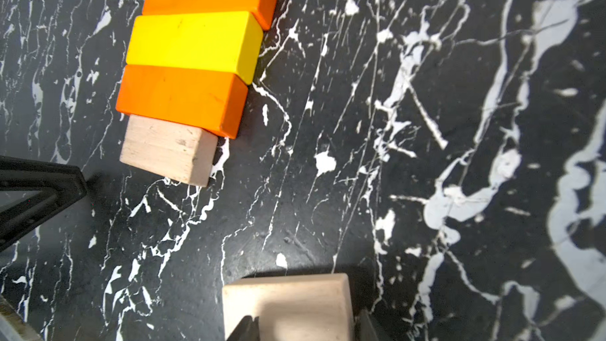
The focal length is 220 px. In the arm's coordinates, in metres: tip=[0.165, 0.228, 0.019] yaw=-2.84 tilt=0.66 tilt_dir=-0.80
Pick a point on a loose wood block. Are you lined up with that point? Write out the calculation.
Loose wood block: pixel (295, 305)
Where the gripper would land if lowered straight down: (310, 326)
Offset right in the image ≈ -0.004 m
Offset up in the image ≈ 0.011 m
Image right, in the arm's axes = (cos(yaw), sin(yaw)) = (cos(-2.84), sin(-2.84)) = (-0.955, -0.297)
Image up, in the arm's axes = (-sin(yaw), cos(yaw)) = (0.297, -0.955)
Move = offset right × image right + offset up × image up = -0.004 × (-0.955, -0.297) + 0.011 × (0.297, -0.955) = (0.007, -0.009) m
Goal = tip + move = (0.165, 0.228) + (0.007, -0.009) = (0.172, 0.219) m
Length of the move = √(0.007² + (-0.009)²) = 0.011 m
Lined up (within 0.02 m)? 0.011 < 0.02, so yes
